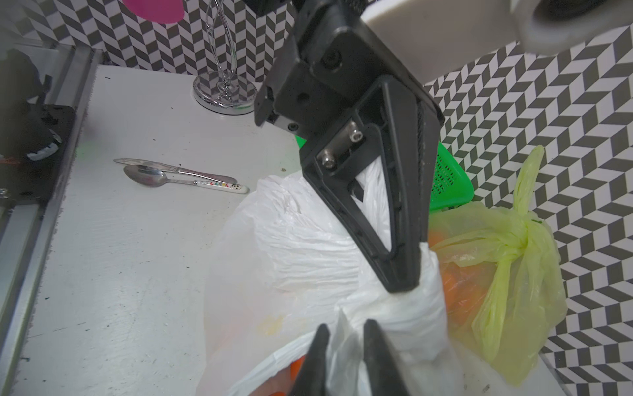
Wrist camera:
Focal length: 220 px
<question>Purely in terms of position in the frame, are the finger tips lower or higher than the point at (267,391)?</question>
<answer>Higher.</answer>
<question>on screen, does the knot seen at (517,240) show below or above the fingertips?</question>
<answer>Above.</answer>
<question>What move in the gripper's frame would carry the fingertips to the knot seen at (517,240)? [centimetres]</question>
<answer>24.7 centimetres right, then 8.3 centimetres down, then 18.9 centimetres forward.</answer>
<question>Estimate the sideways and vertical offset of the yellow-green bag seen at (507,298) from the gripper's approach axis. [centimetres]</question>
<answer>21.7 centimetres right, then 13.1 centimetres down.</answer>
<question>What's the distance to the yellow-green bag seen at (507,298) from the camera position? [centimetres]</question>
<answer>27.8 centimetres.</answer>
